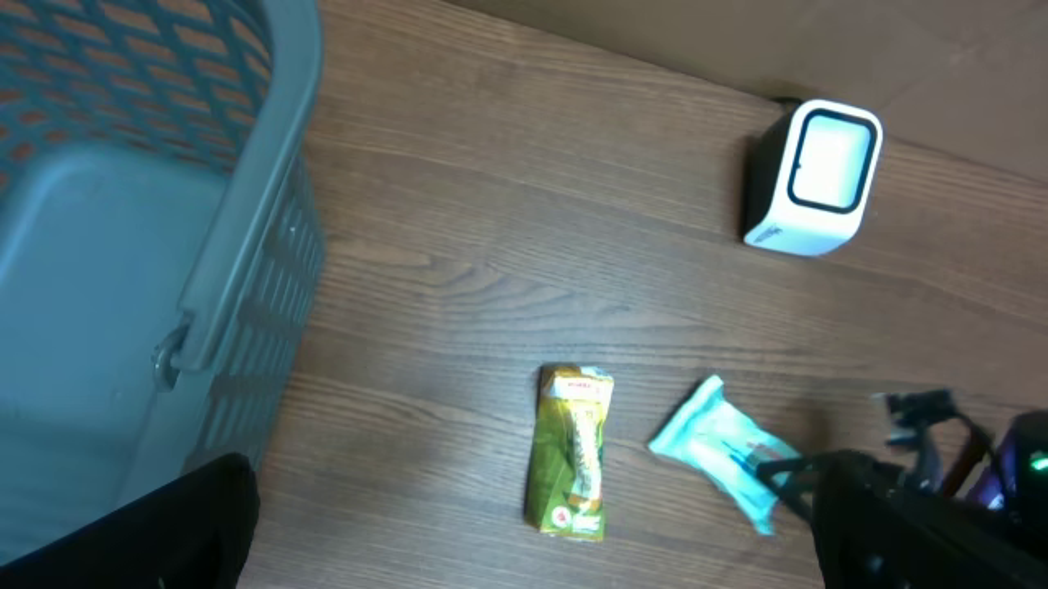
**Question:** What's the z-distance of the grey plastic shopping basket from the camera?
**Answer:** 42.4 centimetres

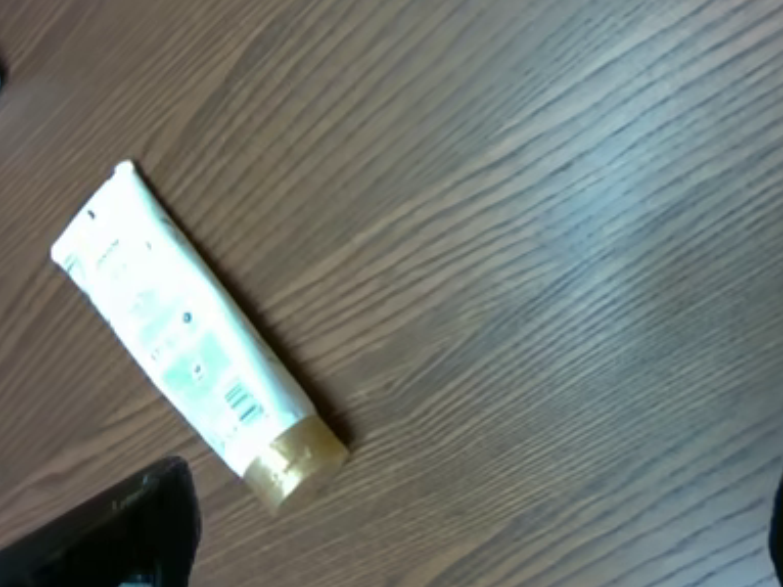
**Question:** What's the z-distance of the tube from the camera?
**Answer:** 36.6 centimetres

